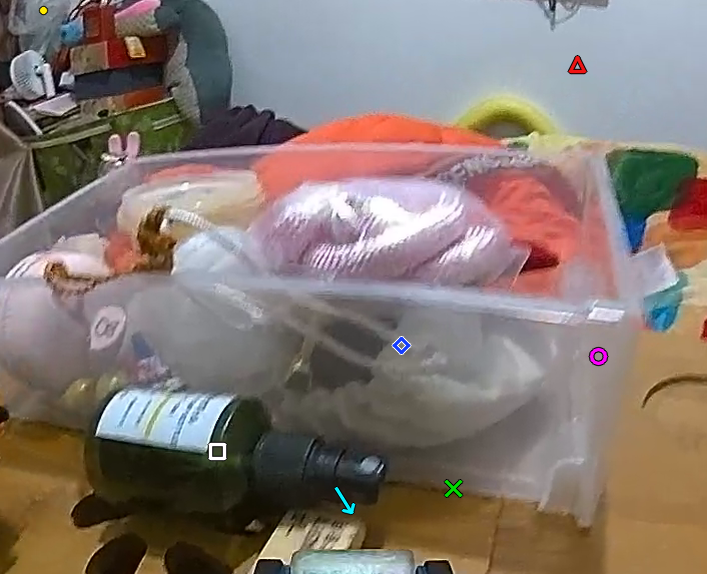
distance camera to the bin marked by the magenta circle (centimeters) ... 15.1
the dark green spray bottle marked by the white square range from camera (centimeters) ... 16.7
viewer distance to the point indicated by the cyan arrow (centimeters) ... 17.5
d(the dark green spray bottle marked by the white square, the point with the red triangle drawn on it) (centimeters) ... 173.5
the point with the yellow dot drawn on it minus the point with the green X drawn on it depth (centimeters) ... 170.1
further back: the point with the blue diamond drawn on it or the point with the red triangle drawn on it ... point with the red triangle drawn on it
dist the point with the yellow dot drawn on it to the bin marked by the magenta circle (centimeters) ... 235.2
